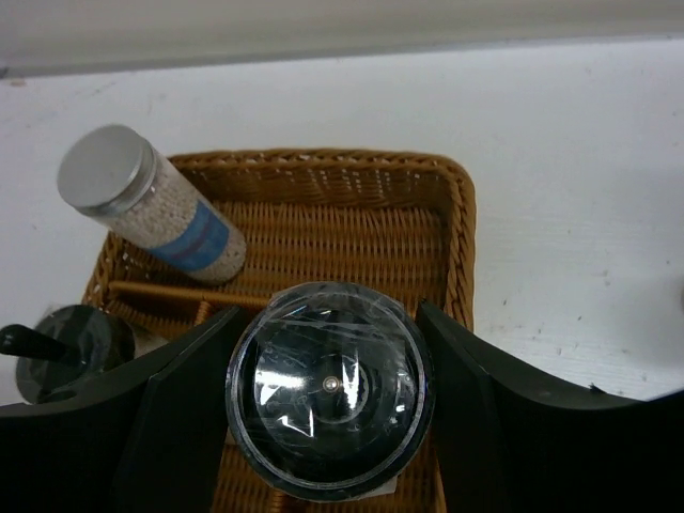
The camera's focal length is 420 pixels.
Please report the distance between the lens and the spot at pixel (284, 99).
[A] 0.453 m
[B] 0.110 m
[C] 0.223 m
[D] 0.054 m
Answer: A
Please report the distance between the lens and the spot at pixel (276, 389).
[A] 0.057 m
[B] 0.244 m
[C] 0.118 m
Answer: C
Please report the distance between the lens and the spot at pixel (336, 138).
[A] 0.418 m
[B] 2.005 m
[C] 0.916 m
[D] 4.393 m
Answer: A
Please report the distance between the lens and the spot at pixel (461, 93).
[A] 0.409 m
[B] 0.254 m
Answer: A
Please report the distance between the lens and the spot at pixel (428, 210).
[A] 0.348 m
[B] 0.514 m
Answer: A
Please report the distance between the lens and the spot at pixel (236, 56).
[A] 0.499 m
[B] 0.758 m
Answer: A
